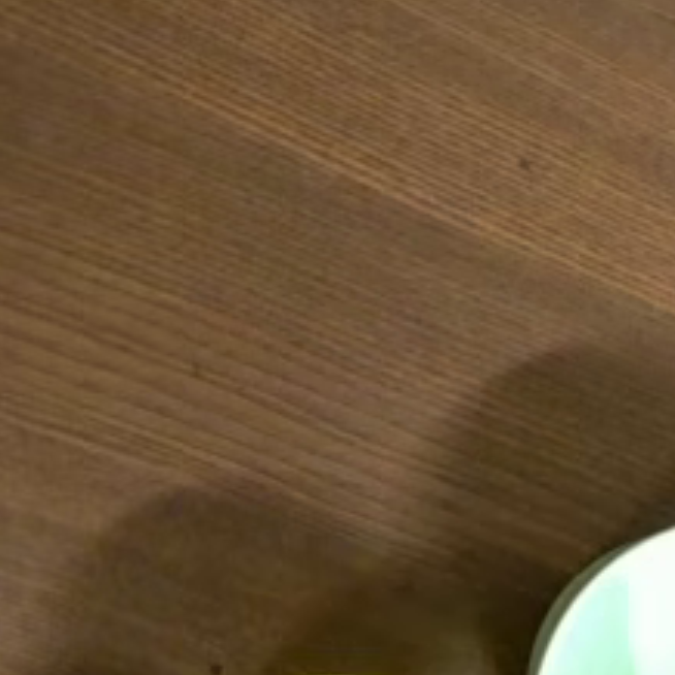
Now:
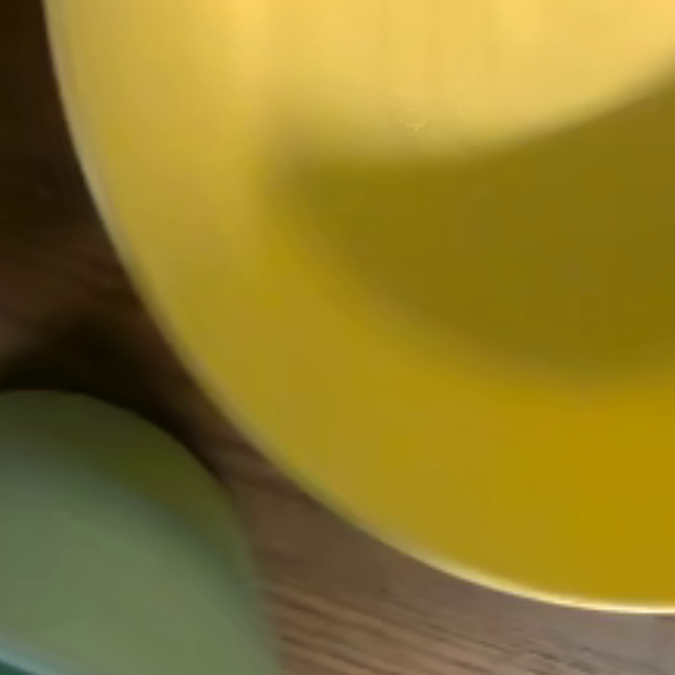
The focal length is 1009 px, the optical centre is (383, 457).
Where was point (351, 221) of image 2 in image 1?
out of view
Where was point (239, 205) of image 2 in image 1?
out of view
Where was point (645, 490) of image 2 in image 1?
out of view
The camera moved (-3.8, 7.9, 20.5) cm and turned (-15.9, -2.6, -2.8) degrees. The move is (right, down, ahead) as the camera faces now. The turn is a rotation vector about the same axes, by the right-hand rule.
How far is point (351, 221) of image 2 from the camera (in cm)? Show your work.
In image 1: out of view, so can't triangulate
Estimated depth: about 13.2 cm
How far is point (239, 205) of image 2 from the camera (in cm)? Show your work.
In image 1: out of view, so can't triangulate
Estimated depth: about 11.9 cm
